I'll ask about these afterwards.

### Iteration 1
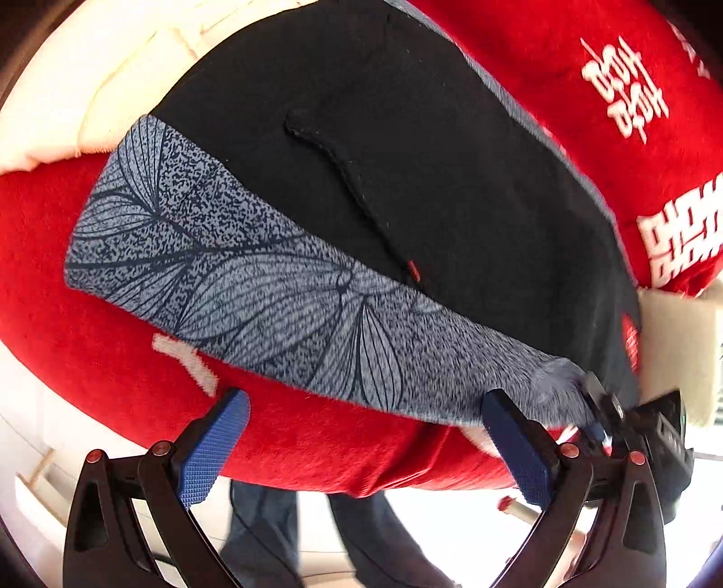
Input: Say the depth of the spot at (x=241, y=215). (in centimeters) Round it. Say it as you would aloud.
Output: Ten centimetres.
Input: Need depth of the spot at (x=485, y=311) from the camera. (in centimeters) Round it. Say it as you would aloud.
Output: Fourteen centimetres.

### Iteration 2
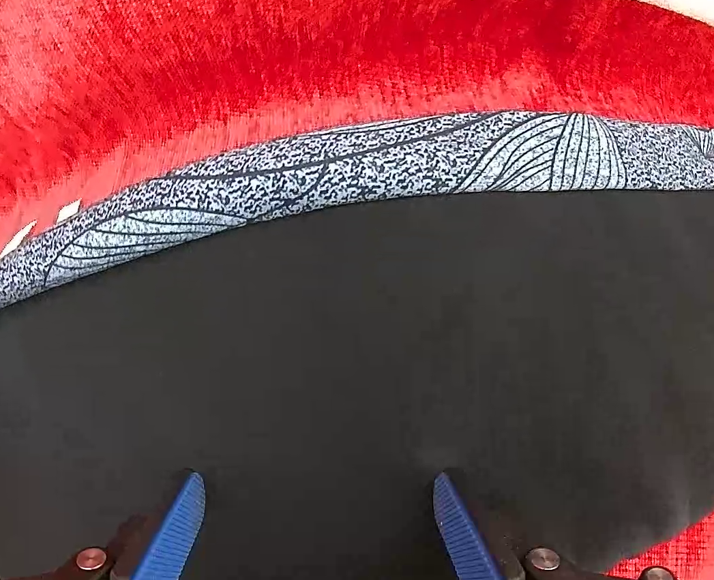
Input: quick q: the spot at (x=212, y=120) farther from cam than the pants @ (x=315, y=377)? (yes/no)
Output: Yes.
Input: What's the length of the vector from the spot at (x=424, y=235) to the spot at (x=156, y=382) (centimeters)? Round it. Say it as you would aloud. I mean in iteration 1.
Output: Fourteen centimetres.
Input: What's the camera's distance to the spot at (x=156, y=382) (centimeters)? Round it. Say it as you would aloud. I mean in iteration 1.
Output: Nine centimetres.
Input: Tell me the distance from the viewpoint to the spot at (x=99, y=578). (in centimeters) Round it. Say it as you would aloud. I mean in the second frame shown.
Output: Six centimetres.
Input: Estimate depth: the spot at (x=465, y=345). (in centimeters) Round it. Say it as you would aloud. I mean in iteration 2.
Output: Thirteen centimetres.
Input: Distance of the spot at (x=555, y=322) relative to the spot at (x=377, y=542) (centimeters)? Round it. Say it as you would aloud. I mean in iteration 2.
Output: Nine centimetres.
